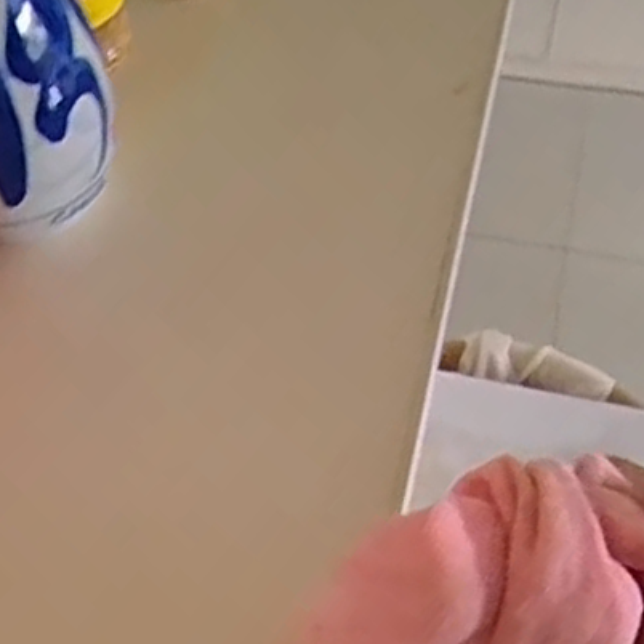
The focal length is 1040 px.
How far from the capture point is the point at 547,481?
23.8 centimetres

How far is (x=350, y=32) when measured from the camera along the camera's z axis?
798 millimetres

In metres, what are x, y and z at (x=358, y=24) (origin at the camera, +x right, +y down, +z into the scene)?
(0.026, -0.223, 0.788)

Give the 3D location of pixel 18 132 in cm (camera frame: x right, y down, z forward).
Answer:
(-11.4, -7.2, 38.4)

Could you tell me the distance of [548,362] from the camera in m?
1.25

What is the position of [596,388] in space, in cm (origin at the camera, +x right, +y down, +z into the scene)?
(31.5, 7.7, 124.6)

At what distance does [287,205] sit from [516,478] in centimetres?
72.4

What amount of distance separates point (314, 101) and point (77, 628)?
0.52 meters

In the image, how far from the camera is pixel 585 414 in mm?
1183

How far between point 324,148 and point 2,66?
1.801 ft

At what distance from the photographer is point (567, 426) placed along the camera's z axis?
117.1cm

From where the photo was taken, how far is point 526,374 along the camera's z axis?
4.131ft

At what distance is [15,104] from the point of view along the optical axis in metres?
0.38

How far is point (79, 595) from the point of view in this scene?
1.600 feet

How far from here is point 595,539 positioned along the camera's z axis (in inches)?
9.24
